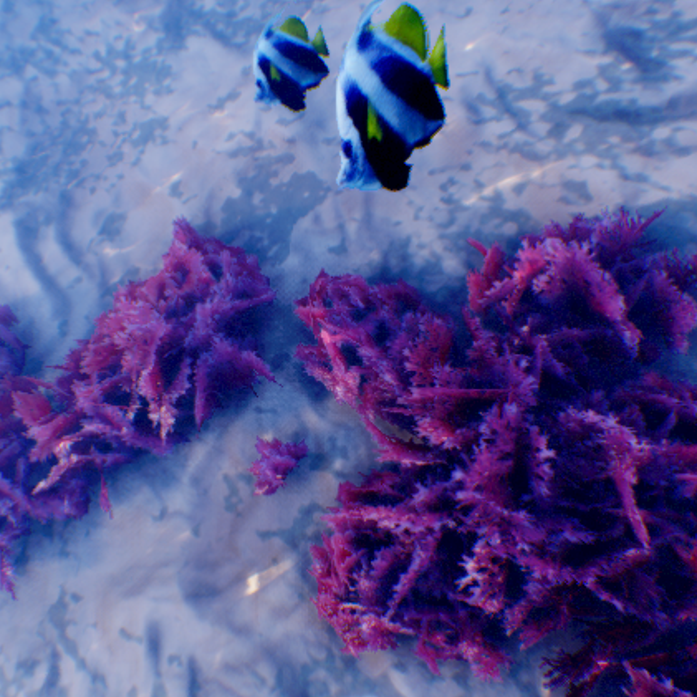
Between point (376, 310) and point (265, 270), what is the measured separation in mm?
1135

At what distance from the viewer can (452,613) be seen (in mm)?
2786

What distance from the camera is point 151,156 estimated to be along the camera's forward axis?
5897mm

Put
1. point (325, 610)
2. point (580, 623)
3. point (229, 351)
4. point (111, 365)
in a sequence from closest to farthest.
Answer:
1. point (580, 623)
2. point (325, 610)
3. point (229, 351)
4. point (111, 365)

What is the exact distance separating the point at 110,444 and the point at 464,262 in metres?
3.19

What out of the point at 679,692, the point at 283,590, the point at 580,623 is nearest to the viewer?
the point at 679,692

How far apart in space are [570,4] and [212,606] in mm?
5754

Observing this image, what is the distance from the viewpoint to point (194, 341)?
12.9 feet

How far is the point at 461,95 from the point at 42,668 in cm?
568

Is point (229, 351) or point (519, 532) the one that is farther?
point (229, 351)

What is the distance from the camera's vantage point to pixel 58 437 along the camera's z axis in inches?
159

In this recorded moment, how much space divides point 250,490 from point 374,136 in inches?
108

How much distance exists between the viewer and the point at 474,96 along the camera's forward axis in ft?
15.9

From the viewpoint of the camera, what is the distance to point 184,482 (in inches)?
152

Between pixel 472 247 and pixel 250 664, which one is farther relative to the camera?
pixel 472 247

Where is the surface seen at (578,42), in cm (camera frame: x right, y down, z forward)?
(190, -255, 478)

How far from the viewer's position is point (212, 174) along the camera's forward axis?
5425 mm

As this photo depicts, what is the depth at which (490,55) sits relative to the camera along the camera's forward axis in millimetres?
5013

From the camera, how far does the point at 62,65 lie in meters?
7.01

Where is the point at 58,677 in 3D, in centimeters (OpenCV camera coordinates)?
(-203, 231, 343)

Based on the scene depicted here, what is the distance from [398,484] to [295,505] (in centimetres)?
80

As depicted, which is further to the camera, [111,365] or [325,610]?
[111,365]

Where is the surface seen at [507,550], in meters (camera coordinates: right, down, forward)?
(0.75, 0.97, 2.57)
